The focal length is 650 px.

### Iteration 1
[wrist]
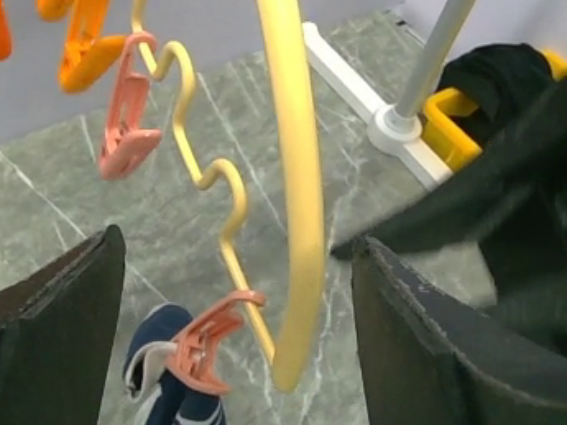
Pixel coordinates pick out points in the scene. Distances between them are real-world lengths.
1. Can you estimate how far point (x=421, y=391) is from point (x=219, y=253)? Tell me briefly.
Best guess: 0.507 m.
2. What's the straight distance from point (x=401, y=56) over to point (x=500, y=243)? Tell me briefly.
Around 0.615 m.
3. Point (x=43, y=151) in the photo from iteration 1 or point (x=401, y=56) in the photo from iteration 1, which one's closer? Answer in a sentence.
It looks like point (x=43, y=151) in the photo from iteration 1 is nearer.
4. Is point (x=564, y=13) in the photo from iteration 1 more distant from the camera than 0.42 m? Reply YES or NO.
YES

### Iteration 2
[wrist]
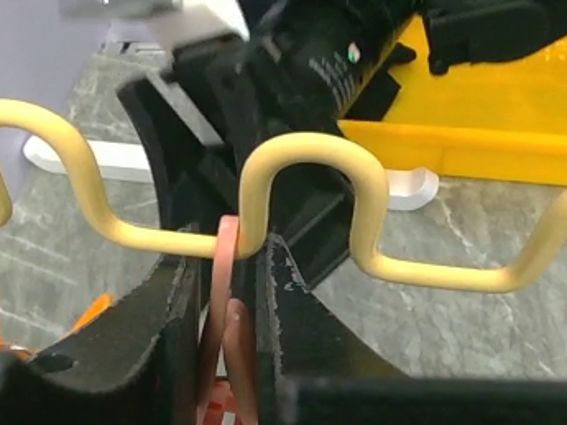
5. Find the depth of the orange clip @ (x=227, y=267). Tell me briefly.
Close to 0.124 m.
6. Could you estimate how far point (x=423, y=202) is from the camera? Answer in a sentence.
I'd estimate 0.539 m.
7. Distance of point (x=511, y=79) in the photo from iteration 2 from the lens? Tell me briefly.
Approximately 0.643 m.

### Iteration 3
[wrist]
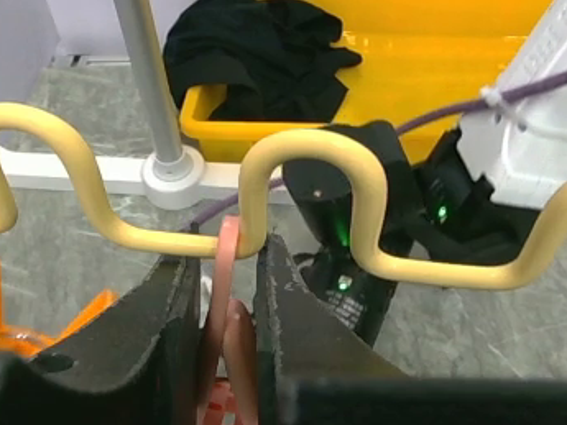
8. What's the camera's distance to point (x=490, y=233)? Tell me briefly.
Approximately 0.387 m.
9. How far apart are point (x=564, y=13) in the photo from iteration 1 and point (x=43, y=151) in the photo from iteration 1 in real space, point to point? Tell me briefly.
roughly 0.640 m
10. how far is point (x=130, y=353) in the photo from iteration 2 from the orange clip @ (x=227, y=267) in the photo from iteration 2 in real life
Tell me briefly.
Close to 0.045 m.
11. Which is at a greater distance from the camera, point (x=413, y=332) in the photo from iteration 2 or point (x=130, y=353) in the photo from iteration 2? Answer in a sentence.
That's point (x=413, y=332) in the photo from iteration 2.
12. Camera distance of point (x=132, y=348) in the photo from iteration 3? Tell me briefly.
Maybe 0.082 m.
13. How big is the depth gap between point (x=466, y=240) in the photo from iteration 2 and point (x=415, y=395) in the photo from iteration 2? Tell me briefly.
Approximately 0.490 m.
